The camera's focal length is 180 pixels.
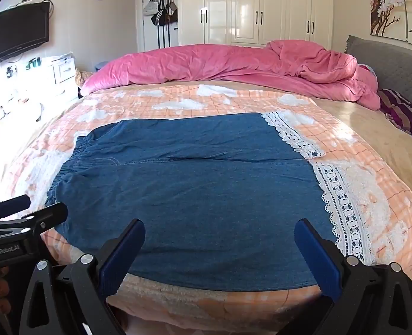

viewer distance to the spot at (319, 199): 22.3 centimeters
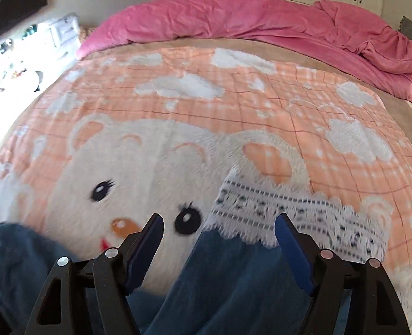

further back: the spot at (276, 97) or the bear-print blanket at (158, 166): the spot at (276, 97)
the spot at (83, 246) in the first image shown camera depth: 18.3 centimeters
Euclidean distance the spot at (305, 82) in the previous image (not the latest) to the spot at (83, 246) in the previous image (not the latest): 96.4 centimeters
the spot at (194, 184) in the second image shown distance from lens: 19.5 centimeters
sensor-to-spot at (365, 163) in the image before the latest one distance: 29.7 centimeters
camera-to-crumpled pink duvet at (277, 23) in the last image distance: 44.8 centimeters
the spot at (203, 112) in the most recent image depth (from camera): 26.2 centimeters
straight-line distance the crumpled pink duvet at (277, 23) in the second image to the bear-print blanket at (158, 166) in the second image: 61.8 centimeters
